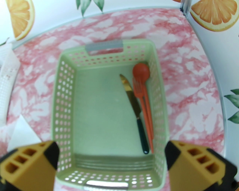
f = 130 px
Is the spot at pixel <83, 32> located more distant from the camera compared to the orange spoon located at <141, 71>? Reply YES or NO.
YES
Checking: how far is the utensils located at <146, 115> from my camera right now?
Approx. 26.0 cm
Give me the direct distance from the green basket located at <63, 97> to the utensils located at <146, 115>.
Approx. 19.0 cm
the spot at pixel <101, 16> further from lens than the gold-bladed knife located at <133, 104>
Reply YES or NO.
YES
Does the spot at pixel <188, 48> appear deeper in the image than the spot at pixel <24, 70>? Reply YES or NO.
NO
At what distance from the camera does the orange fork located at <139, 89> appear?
Approx. 28.0 cm
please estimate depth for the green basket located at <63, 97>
Approx. 27.0 cm
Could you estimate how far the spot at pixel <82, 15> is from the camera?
Approx. 41.7 cm
